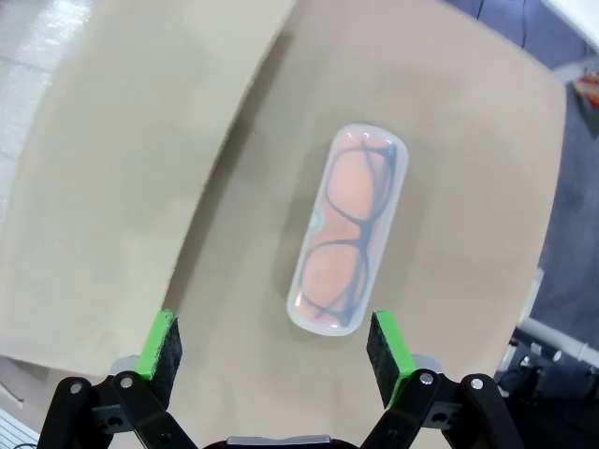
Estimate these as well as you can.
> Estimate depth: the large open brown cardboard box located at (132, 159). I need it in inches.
7.7 inches
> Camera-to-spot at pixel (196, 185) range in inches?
8.7 inches
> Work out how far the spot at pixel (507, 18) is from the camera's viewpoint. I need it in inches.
46.2 inches
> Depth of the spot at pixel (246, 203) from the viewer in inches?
10.4 inches
